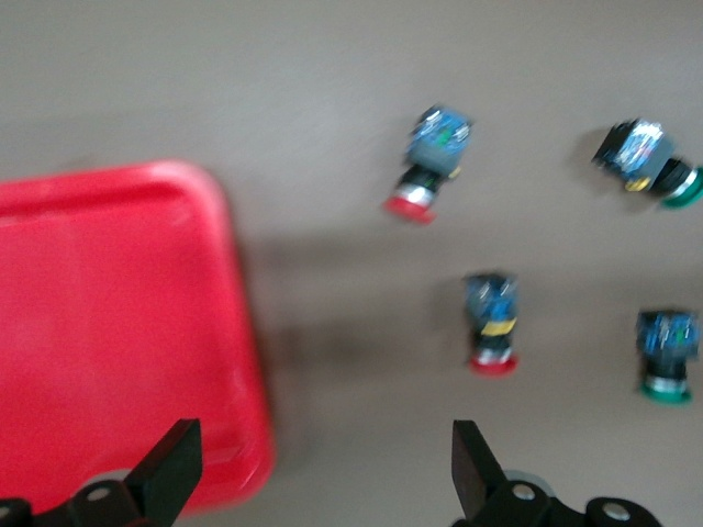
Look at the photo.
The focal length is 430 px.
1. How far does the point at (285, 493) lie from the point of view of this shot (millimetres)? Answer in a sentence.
Measured from the camera, the point at (285, 493) is 383mm away.
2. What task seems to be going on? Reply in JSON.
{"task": "picking up small button-like parts, probably to put them in the red tray"}
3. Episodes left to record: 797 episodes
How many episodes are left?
There are 797 episodes left to record.
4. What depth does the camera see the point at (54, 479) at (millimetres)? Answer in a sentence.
The estimated depth of the point at (54, 479) from the camera is 346mm.
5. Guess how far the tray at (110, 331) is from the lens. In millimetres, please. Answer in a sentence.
The z-distance from the camera to the tray at (110, 331) is 328mm.
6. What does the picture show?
A gripper's two black fingers are above a grey surface with a red tray and four small button-like parts, two with red ends and two with green ends.
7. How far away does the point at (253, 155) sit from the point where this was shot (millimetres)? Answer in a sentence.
The point at (253, 155) appears at a camera distance of 311mm.
